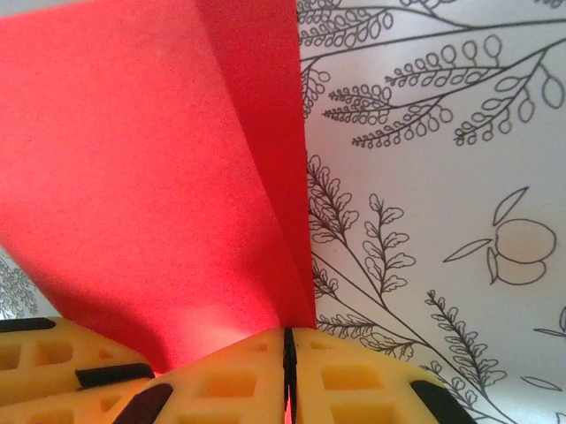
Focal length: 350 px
which is nearer, the point at (21, 180) or the point at (147, 64)
The point at (147, 64).

What depth would a depth sensor at the camera report for the point at (172, 147), in centimeters?
Around 8.0 centimetres.

Give me the range from the camera to the point at (27, 111). [centimeters]
Around 8.8 centimetres.

Is the gap between the camera and the point at (360, 95) smaller than 20 centimetres?
Yes.

